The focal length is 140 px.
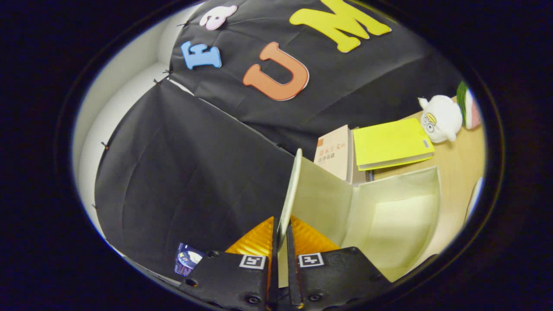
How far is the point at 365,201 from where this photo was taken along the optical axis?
0.261m

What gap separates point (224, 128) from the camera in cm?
78.0

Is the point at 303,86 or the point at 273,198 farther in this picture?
the point at 273,198

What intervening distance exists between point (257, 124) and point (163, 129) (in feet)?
2.068

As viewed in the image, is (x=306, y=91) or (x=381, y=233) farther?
(x=306, y=91)

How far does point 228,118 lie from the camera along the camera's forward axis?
79.3 centimetres

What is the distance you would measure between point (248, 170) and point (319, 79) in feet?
2.226

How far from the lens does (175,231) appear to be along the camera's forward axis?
22.01 inches

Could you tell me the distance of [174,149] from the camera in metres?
0.659

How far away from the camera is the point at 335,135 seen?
0.546 meters

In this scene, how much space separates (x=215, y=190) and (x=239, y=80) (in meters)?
0.722

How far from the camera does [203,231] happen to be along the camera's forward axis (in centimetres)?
66.4

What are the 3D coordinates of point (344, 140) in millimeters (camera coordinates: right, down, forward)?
(242, -82, 483)

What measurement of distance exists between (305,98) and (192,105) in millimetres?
708

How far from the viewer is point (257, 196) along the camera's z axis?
2.712 ft

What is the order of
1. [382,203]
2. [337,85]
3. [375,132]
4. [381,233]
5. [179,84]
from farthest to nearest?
[179,84], [337,85], [375,132], [382,203], [381,233]

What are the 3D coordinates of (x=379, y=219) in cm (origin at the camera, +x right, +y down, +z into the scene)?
(26.6, 18.6, 26.4)
